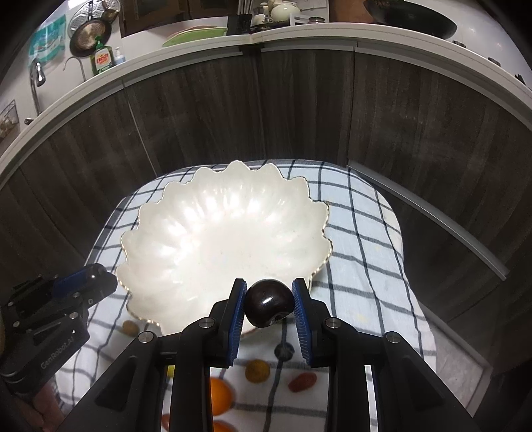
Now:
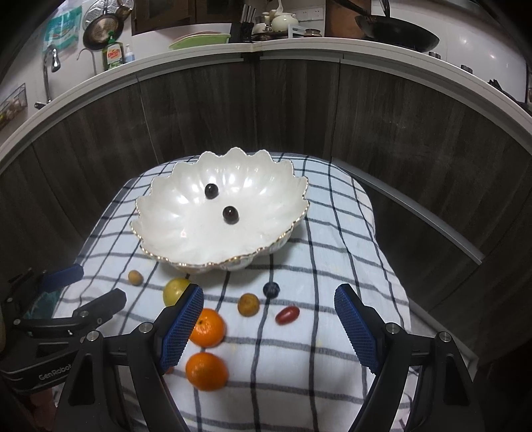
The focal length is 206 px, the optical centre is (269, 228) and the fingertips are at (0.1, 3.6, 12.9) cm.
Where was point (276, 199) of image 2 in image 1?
[287, 227]
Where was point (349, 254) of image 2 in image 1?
[377, 300]
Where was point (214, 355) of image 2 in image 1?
[221, 421]
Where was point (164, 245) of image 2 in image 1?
[157, 292]
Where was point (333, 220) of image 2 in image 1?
[357, 253]
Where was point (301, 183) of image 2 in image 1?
[319, 212]
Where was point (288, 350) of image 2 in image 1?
[303, 417]
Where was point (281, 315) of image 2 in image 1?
[295, 382]
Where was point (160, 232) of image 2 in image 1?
[152, 273]
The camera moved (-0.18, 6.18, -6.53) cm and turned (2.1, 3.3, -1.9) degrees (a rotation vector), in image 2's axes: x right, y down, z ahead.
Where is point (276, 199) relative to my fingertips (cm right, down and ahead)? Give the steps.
Same point in image 1: (287, 227)
Lens distortion: small
Corrected for the turn = (287, 227) rotated by (-2.1, -3.3, 1.9) degrees = (275, 235)
Disparity in y = 235 - 199 = 36 px
Pixels from centre = 235 - 228 = 7 px
Depth = (focal length * move down - pixels from centre * move ahead) / disparity = (206 * 6.18 - 7 * (-6.53)) / 36 = (1273.08 - (-45.71)) / 36 = 1318.79 / 36 = 36.6 cm
Right of the camera = (x - centre x) * depth / focal length = (276 - 269) * 36.6 / 206 = 1.2 cm
Down from the camera = (y - centre y) * depth / focal length = (199 - 228) * 36.6 / 206 = -5.2 cm
Offset = (right, down, depth) - fingertips = (1.2, -5.2, 36.6) - (0.1, 3.6, 12.9) = (1.1, -8.8, 23.7) cm
Is that point where the fingertips would close? no
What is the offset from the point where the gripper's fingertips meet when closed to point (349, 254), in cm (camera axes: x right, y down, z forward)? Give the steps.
Same point in image 1: (377, 300)
Lens distortion: too large to triangulate
Depth by eye ≈ 28.1 cm
Right of the camera ≈ 11.8 cm
Down from the camera ≈ 3.8 cm
Offset = (right, down, depth) - fingertips = (11.8, 3.8, 28.1) - (0.1, 3.6, 12.9) = (11.7, 0.2, 15.2) cm
Is that point where the fingertips would close? no
